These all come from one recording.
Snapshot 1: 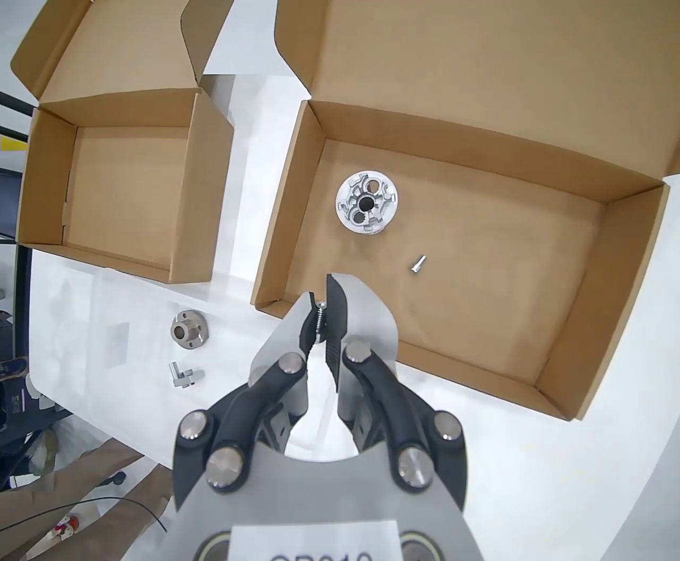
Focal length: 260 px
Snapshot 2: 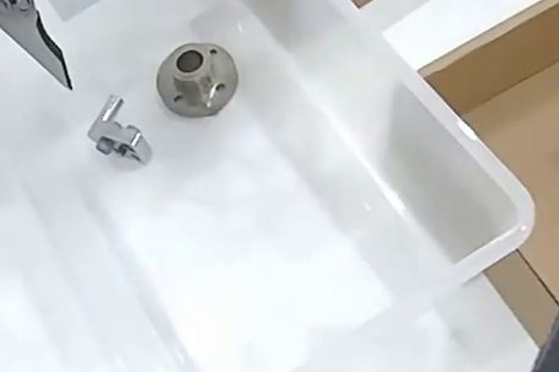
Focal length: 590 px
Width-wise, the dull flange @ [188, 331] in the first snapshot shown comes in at 0.050 meters.
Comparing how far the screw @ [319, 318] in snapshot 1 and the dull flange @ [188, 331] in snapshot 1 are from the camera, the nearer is the screw.
